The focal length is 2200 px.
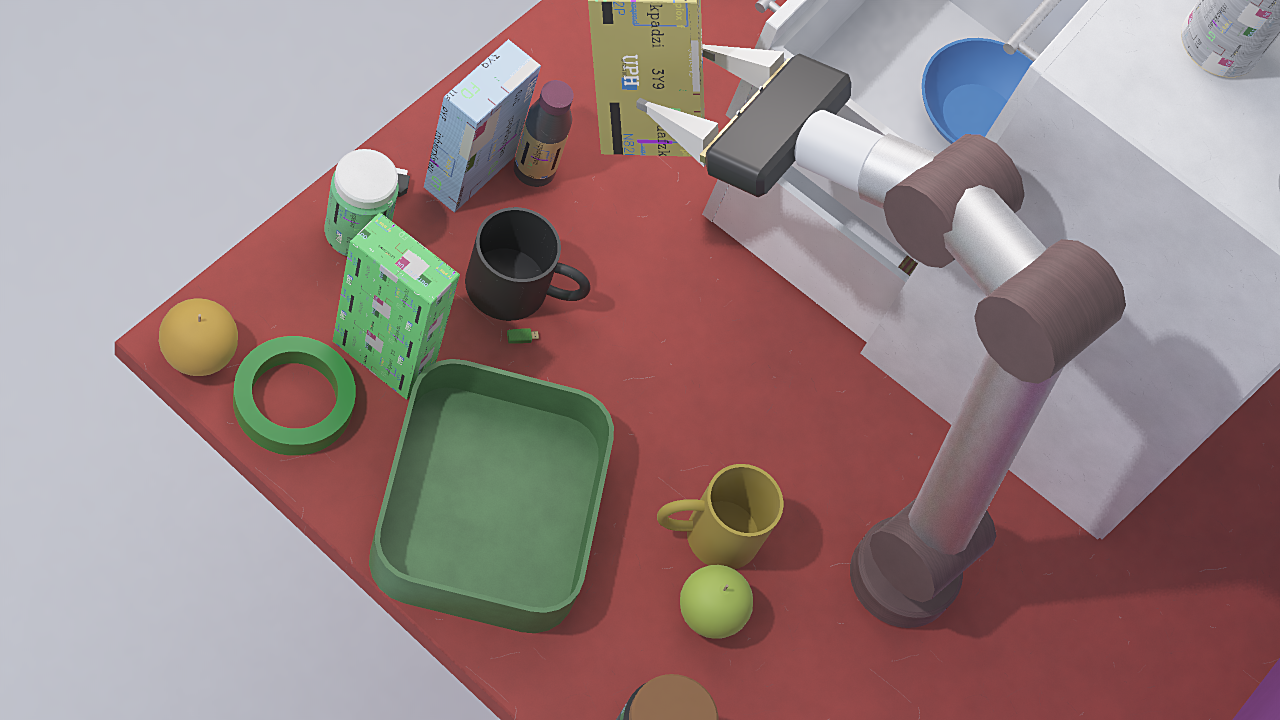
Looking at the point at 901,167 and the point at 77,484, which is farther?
the point at 77,484

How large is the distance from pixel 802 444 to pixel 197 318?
0.567 metres

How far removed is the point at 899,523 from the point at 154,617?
1105mm

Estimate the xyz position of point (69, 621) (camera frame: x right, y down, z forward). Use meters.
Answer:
(-0.679, 0.311, 2.618)

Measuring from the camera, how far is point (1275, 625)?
6.797ft

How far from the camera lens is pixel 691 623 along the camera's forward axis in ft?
6.297

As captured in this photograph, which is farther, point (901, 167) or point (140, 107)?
point (140, 107)

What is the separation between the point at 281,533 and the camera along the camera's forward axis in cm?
272.1

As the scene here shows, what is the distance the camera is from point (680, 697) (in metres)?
1.802

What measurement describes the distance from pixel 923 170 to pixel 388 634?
1.214 m

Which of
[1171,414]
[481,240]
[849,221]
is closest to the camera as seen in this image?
[1171,414]

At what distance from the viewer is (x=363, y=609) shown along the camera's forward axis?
2698 mm

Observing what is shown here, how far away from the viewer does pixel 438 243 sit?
2072 mm

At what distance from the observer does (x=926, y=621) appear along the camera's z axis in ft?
6.505

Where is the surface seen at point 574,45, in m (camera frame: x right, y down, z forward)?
(-0.066, -0.315, 2.205)

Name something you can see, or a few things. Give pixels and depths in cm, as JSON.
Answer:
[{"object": "bottle", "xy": [544, 135], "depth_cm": 204.1}, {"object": "box", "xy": [481, 125], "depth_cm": 196.7}]

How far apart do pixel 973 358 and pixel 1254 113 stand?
1.260 ft

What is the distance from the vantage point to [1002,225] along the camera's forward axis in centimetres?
165.6
